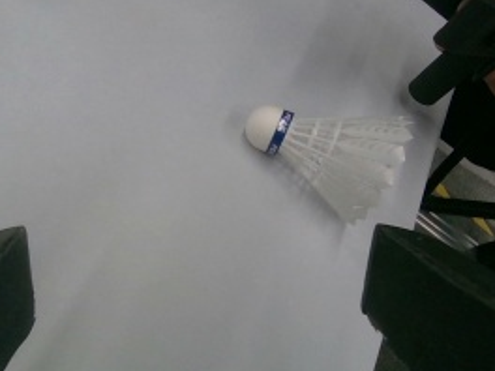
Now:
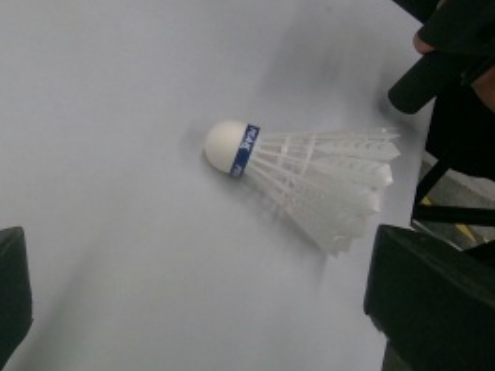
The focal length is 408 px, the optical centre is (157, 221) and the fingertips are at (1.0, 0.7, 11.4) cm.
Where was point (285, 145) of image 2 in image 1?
[315, 128]
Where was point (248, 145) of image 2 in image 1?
[283, 127]
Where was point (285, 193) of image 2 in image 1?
[313, 170]
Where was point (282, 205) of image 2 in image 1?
[309, 180]
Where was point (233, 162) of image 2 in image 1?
[270, 141]
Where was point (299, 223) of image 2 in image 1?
[323, 196]
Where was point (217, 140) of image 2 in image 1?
[256, 123]
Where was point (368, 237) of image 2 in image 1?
[381, 209]
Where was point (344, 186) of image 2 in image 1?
[364, 163]
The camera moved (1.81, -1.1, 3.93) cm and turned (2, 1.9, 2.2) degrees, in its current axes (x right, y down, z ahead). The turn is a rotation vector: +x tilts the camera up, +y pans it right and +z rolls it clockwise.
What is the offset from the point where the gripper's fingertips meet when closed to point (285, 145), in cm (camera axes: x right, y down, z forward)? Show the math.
Match in image 1: (315, 128)
Lens distortion: small
Without the rotation = (315, 128) rotated by (-2, -1.9, -2.2) degrees = (295, 138)
Disparity in x = 295 - 285 = 10 px
Pixels from centre = 295 - 157 = 138 px
Depth = (focal length · move right - pixels from centre · move ahead) / disparity = (408 · 1.81 - 138 · 3.93) / 10 = (738.48 - 542.34) / 10 = 196.14 / 10 = 19.6 cm
Right of the camera = (x - centre x) · depth / focal length = (285 - 157) · 19.6 / 408 = 6.1 cm
Down from the camera = (y - centre y) · depth / focal length = (145 - 221) · 19.6 / 408 = -3.7 cm
Offset = (right, down, depth) - fingertips = (6.1, -3.7, 19.6) - (1.0, 0.7, 11.4) = (5.1, -4.4, 8.2) cm
Would closing now pinch that exact spot? no
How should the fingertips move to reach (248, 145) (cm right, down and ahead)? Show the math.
Match in image 1: (283, 127)
Lens distortion: small
Without the rotation = (283, 127) rotated by (-2, -1.9, -2.2) degrees = (264, 138)
Disparity in x = 264 - 248 = 16 px
Pixels from centre = 264 - 157 = 107 px
Depth = (focal length · move right - pixels from centre · move ahead) / disparity = (408 · 1.81 - 107 · 3.93) / 16 = (738.48 - 420.51) / 16 = 317.97 / 16 = 19.9 cm
Right of the camera = (x - centre x) · depth / focal length = (248 - 157) · 19.9 / 408 = 4.4 cm
Down from the camera = (y - centre y) · depth / focal length = (145 - 221) · 19.9 / 408 = -3.7 cm
Offset = (right, down, depth) - fingertips = (4.4, -3.7, 19.9) - (1.0, 0.7, 11.4) = (3.4, -4.4, 8.5) cm
Would closing now pinch that exact spot? no
